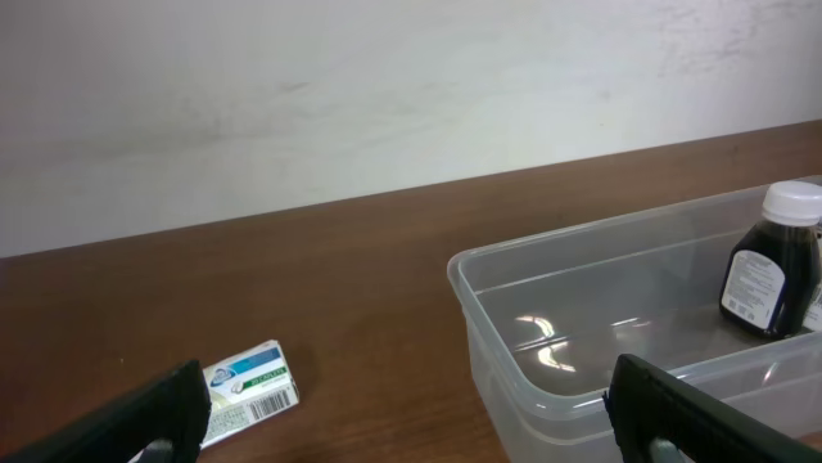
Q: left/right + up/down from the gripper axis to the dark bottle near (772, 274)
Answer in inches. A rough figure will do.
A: Right by 10 inches, down by 3 inches.
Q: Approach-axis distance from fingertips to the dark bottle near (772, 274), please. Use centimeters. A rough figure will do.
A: ~17 centimeters.
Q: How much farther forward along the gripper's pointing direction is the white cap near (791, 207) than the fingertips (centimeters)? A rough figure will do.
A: ~18 centimeters.
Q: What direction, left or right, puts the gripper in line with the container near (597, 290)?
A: Right.
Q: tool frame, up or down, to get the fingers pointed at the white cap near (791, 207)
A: Down.
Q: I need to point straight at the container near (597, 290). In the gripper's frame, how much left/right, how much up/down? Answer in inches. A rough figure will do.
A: Right by 6 inches, down by 4 inches.
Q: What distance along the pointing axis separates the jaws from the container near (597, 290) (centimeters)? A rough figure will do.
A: ~20 centimeters.
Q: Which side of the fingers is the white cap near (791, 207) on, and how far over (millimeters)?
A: Right by 248 millimeters.
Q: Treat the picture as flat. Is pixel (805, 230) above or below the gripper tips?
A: Above.
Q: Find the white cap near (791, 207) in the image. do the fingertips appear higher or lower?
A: Lower.
